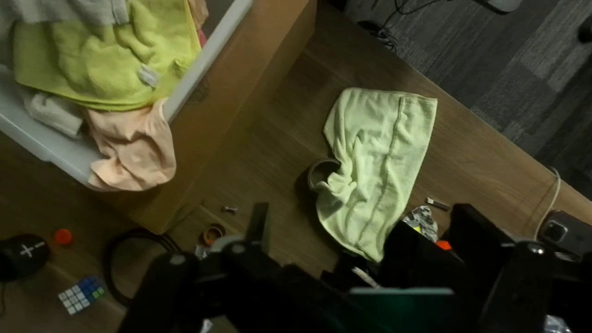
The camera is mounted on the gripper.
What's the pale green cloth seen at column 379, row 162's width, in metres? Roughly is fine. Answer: 0.20
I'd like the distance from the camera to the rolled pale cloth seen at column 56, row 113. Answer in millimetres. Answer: 452
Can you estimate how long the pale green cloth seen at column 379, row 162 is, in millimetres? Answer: 366
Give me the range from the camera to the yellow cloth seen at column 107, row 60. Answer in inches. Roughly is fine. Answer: 17
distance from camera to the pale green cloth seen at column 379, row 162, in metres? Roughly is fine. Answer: 0.78
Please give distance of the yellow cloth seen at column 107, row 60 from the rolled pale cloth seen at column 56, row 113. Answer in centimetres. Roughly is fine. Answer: 10
